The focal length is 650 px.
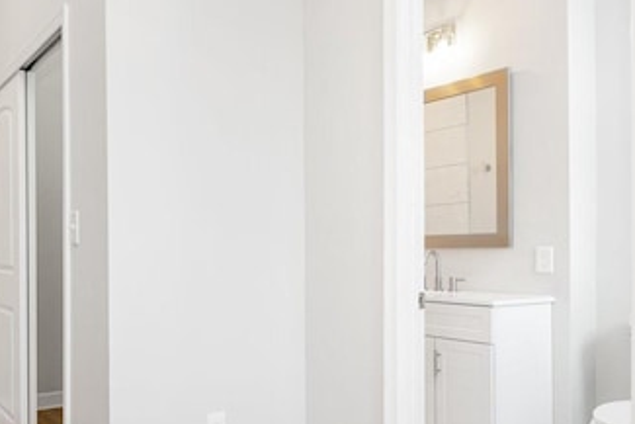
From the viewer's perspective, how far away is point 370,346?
231 cm

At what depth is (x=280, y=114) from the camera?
8.38ft

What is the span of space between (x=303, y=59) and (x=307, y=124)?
0.26 meters

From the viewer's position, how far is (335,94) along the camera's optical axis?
8.19 feet

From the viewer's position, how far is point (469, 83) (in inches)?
145

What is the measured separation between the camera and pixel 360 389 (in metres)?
2.34

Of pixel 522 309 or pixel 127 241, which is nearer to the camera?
pixel 127 241

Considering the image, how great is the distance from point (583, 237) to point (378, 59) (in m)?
1.56

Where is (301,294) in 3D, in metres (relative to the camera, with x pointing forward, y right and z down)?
(2.58, -0.07, 0.33)

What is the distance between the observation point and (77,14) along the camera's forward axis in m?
2.35

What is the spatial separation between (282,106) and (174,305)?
893mm

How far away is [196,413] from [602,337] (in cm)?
209

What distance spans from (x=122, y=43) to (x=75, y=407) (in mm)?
1330

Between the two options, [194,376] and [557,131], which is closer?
[194,376]

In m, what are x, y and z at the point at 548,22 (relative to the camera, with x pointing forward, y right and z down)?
(3.42, 1.07, -0.90)

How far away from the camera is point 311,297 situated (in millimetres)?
2555

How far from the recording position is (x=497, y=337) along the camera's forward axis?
2.99 meters

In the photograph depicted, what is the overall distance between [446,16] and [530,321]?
5.79 ft

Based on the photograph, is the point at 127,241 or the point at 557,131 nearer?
the point at 127,241

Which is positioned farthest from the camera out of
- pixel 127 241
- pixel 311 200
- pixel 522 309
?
pixel 522 309

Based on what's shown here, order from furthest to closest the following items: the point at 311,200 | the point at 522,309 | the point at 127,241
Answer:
1. the point at 522,309
2. the point at 311,200
3. the point at 127,241

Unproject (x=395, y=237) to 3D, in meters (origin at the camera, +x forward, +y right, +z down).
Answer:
(2.22, 0.25, 0.09)

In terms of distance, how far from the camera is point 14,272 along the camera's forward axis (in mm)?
3110
